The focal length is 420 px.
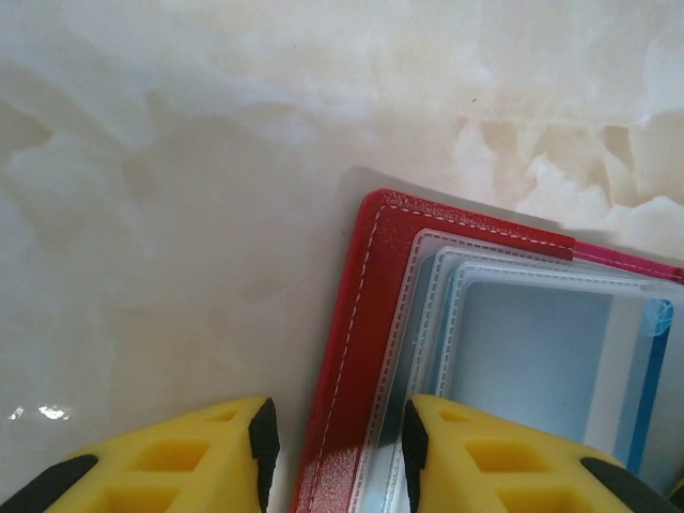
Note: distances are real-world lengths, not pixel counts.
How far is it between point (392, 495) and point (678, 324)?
93 millimetres

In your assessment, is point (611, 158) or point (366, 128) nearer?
point (366, 128)

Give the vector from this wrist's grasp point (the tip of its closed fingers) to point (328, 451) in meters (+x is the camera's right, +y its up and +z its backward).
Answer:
(-0.002, -0.009, -0.001)

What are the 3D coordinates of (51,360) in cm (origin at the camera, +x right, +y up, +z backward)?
(-5.2, -1.9, -7.7)

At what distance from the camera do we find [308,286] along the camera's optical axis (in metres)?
0.089

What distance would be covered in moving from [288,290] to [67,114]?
0.164 feet

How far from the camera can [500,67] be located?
0.093 meters

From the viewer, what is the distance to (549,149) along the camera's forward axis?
102mm

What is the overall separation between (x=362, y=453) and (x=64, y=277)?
0.073 m

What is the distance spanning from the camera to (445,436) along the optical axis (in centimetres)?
7.1

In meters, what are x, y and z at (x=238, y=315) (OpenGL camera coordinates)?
(-0.020, -0.011, -0.086)

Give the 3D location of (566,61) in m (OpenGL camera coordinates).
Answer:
(0.055, 0.047, -0.098)

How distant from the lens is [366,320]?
0.302ft

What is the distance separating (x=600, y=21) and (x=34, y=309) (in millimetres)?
136

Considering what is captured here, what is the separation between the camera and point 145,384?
8.3 cm

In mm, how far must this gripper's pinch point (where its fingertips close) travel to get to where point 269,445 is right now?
16

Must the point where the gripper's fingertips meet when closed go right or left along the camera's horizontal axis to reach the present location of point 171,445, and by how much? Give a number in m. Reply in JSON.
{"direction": "left", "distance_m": 0.029}

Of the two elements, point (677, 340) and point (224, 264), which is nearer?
point (224, 264)

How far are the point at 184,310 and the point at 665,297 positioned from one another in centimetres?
12.4

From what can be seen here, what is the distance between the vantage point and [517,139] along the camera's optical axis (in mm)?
98

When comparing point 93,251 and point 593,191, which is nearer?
point 93,251

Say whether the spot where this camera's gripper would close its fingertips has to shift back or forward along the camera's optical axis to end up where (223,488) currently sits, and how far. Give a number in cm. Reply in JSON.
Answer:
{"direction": "back", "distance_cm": 3.2}

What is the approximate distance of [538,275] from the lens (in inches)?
3.94

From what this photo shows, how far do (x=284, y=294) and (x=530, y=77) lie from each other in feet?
0.246

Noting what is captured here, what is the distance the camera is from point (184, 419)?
7.7 cm
